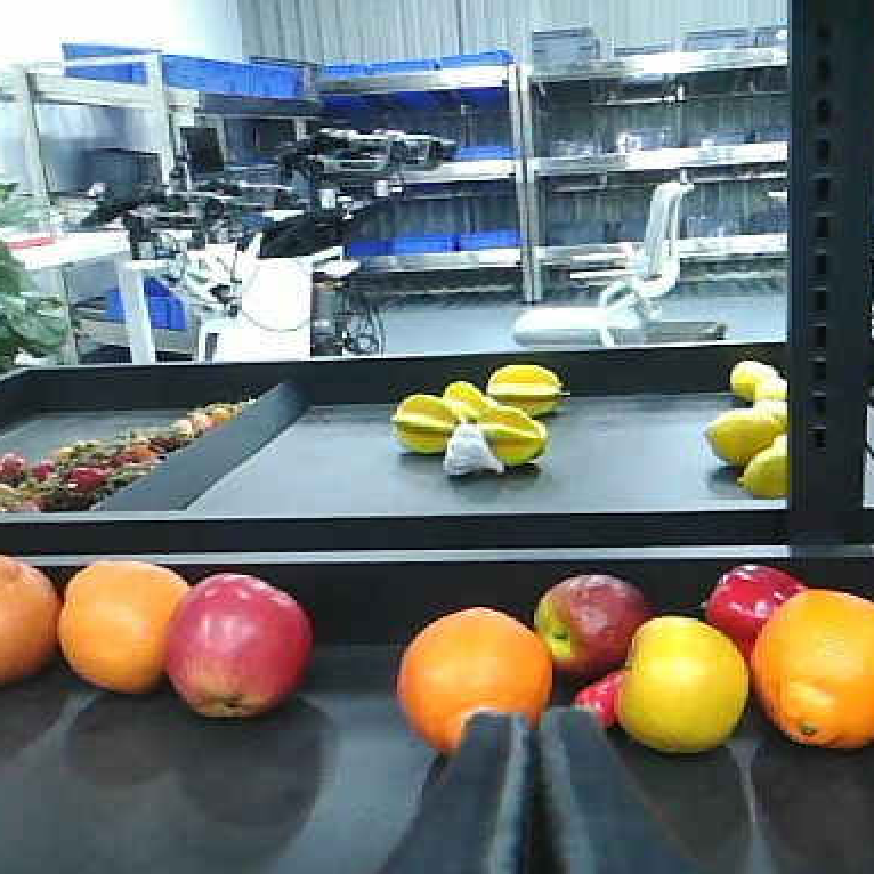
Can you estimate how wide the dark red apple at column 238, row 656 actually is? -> About 9.2 cm, judging by the image.
